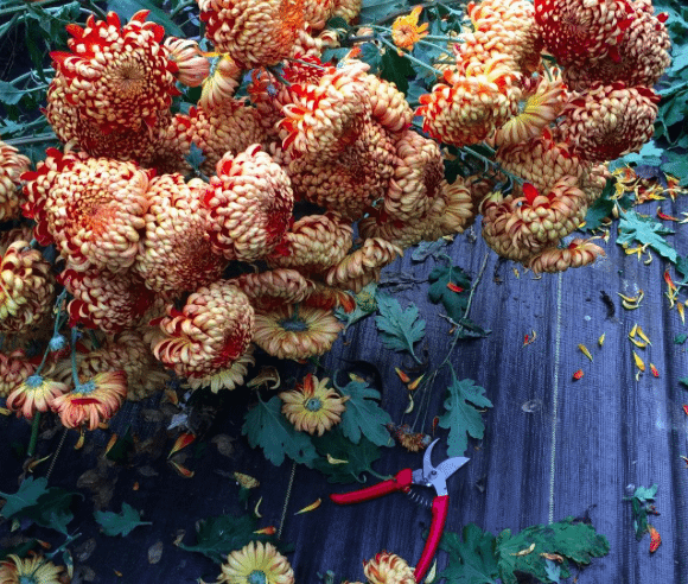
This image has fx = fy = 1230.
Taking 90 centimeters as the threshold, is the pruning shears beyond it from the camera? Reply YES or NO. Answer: YES
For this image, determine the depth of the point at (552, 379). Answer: Approx. 177 centimeters
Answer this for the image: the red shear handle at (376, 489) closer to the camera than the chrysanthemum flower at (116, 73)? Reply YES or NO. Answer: NO
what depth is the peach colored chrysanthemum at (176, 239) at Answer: Approx. 126 centimeters
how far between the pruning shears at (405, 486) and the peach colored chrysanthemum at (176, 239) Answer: Approx. 55 centimeters
